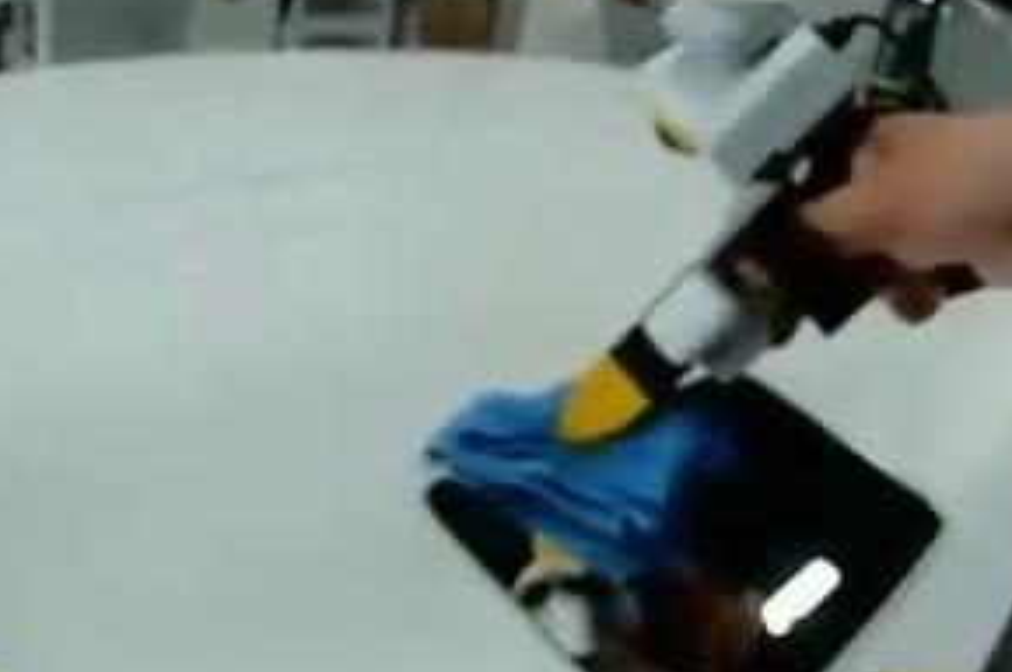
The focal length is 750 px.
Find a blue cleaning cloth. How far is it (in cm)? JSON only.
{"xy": [604, 498], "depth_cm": 28.7}
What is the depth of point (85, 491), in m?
0.283
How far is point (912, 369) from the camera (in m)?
0.463
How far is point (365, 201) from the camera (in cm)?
60.0
